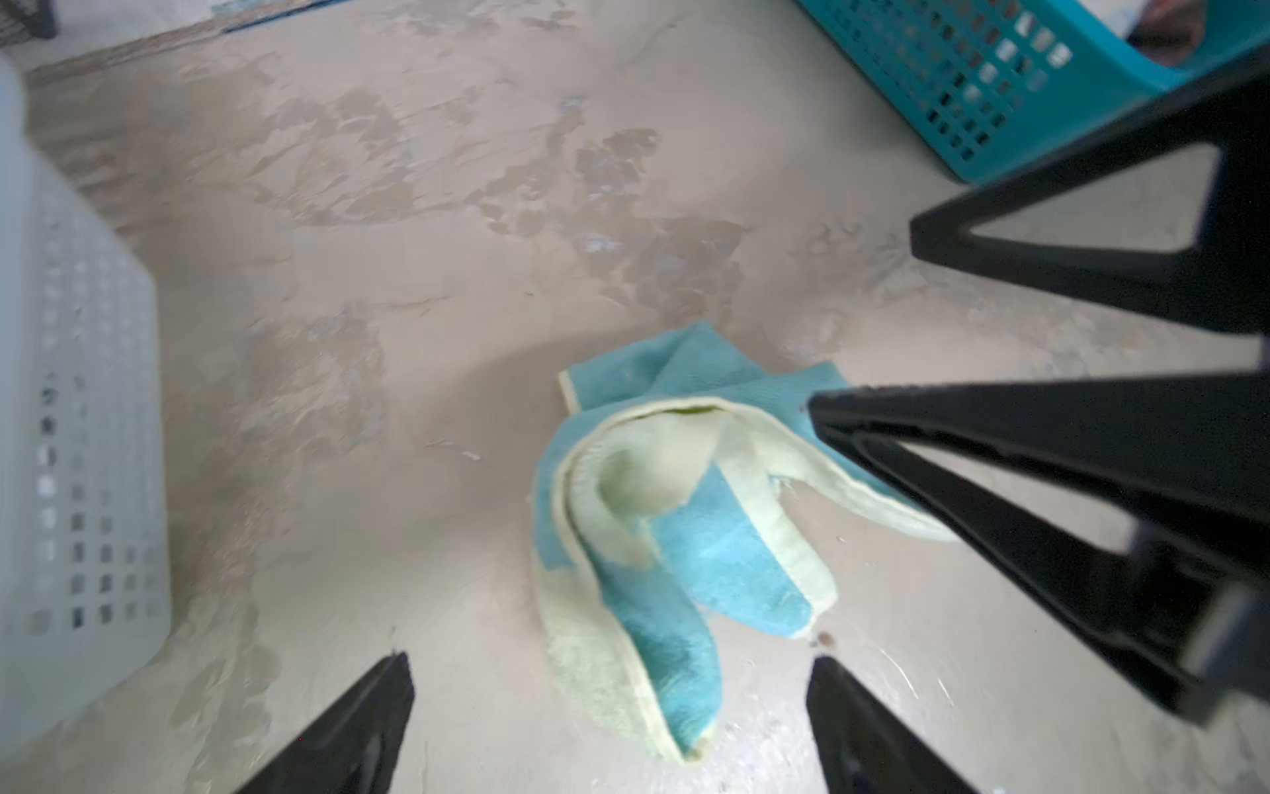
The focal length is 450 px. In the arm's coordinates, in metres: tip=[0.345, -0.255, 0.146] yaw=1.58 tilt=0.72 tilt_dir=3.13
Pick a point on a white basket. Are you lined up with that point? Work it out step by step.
White basket: pixel (86, 597)
Where the gripper would land if lowered vertically: (602, 590)
Offset right in the image ≈ -0.186 m
Offset up in the image ≈ -0.004 m
Image right, in the arm's axes = (cos(yaw), sin(yaw)) = (cos(1.58), sin(1.58)) = (-0.009, 1.000)
Image up, in the arm's axes = (-sin(yaw), cos(yaw)) = (-1.000, -0.009)
Move = offset right × image right + offset up × image up = -0.186 × (-0.009, 1.000) + (-0.004) × (-1.000, -0.009) = (0.006, -0.186) m
Goal = tip + move = (0.345, -0.255) + (0.006, -0.186) = (0.351, -0.441) m
Distance to move = √(0.006² + (-0.186)²) = 0.186 m
Lined up (within 0.02 m)? 0.186 ≥ 0.02, so no
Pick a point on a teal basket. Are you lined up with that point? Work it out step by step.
Teal basket: pixel (1003, 75)
Where the gripper would land if lowered vertically: (602, 590)
Offset right in the image ≈ 0.214 m
Offset up in the image ≈ 0.232 m
Image right, in the arm's axes = (cos(yaw), sin(yaw)) = (cos(1.58), sin(1.58)) = (-0.009, 1.000)
Image up, in the arm's axes = (-sin(yaw), cos(yaw)) = (-1.000, -0.009)
Move = offset right × image right + offset up × image up = 0.214 × (-0.009, 1.000) + 0.232 × (-1.000, -0.009) = (-0.234, 0.212) m
Goal = tip + move = (0.345, -0.255) + (-0.234, 0.212) = (0.111, -0.043) m
Distance to move = √((-0.234)² + 0.212²) = 0.316 m
Lined up (within 0.02 m)? 0.316 ≥ 0.02, so no
